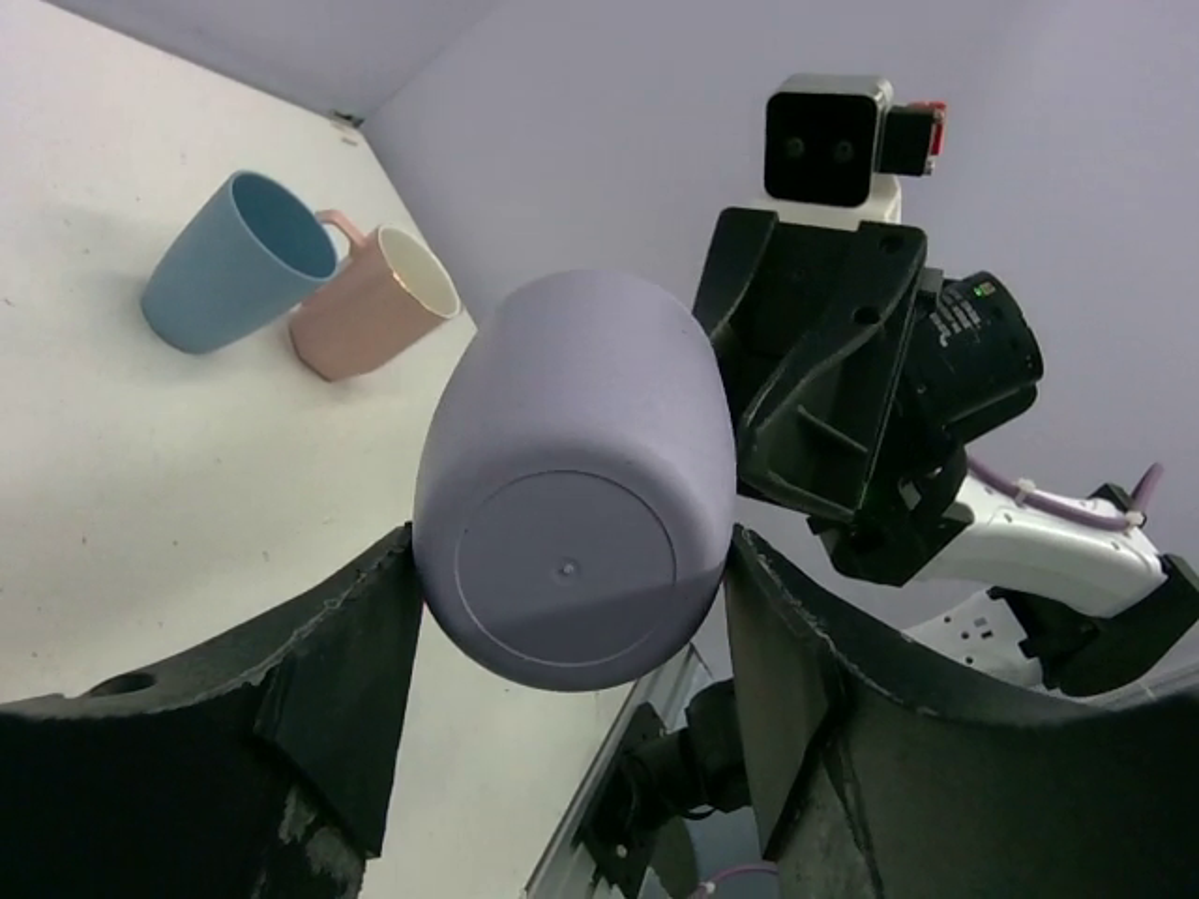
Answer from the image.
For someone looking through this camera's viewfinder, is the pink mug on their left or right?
Left.

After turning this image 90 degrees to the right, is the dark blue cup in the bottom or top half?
Top.

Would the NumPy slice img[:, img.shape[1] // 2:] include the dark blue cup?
No.

